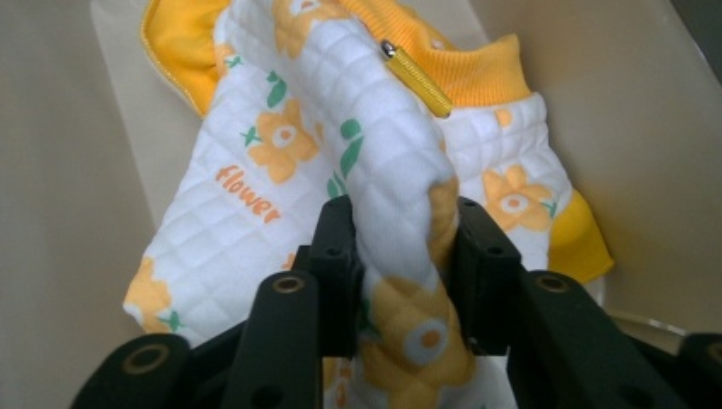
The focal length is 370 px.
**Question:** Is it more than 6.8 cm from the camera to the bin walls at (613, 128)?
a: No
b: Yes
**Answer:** b

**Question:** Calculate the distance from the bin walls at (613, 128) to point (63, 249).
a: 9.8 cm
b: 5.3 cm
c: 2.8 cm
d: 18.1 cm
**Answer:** d

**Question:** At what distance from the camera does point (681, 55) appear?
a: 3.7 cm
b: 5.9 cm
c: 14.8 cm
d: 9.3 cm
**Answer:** d

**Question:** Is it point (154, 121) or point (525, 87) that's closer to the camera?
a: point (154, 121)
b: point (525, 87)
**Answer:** b

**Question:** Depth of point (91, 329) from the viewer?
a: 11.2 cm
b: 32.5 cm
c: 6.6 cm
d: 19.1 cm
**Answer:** a

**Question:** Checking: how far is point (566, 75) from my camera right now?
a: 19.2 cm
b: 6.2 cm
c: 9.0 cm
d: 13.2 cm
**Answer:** d

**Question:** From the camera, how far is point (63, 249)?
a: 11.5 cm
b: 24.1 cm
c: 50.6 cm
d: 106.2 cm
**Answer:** a

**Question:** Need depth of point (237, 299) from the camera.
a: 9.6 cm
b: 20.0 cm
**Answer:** a

